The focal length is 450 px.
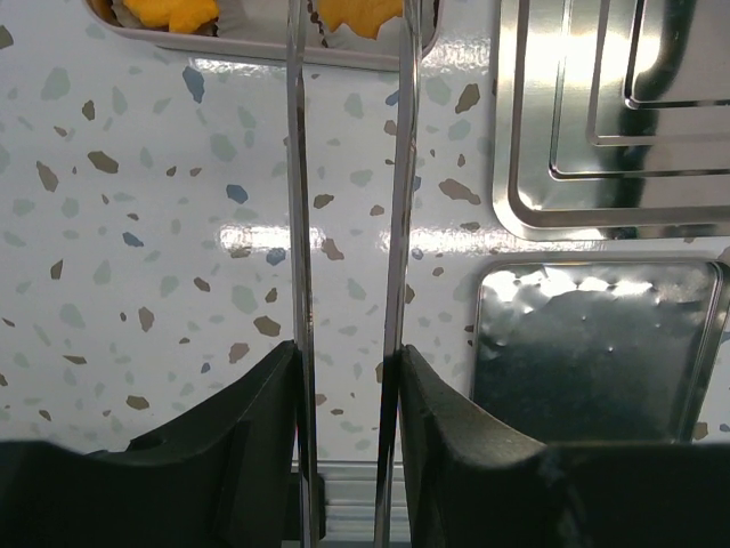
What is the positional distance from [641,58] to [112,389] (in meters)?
0.457

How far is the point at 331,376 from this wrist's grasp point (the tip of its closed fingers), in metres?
0.218

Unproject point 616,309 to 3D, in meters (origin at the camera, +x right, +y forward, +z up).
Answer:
(0.185, 0.335, -0.024)

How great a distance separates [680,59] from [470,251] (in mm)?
175

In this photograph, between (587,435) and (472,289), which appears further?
(587,435)

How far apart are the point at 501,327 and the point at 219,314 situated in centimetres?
21.6

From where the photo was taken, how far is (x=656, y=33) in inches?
10.65

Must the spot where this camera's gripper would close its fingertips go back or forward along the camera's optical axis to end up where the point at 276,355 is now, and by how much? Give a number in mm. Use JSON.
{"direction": "back", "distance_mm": 19}

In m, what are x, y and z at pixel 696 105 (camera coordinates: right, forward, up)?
(0.209, 0.284, 0.111)

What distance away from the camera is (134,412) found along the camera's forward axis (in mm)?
373

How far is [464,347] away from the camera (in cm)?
34.7

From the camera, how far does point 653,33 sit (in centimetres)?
27.0

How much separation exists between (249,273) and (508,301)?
0.636 feet

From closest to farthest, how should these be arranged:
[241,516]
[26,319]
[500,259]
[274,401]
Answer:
[241,516] → [274,401] → [500,259] → [26,319]

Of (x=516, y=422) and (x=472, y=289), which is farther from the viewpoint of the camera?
(x=516, y=422)

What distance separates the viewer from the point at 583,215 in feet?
1.011

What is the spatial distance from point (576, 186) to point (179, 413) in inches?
14.05

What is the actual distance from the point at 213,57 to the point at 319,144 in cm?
8.4

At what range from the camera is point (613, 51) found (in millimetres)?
274

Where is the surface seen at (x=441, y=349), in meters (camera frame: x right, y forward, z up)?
(0.054, 0.348, -0.056)

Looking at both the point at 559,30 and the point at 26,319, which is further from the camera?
the point at 26,319

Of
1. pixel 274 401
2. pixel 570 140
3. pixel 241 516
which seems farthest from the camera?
pixel 570 140

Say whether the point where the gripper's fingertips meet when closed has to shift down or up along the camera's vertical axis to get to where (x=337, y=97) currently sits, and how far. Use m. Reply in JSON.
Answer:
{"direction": "up", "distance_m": 0.140}

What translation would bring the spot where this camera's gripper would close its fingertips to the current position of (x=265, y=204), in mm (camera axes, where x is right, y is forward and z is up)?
(-67, 162, 75)

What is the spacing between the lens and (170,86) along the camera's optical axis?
0.284 meters

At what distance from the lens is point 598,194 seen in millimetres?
305

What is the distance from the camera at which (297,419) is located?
0.443ft
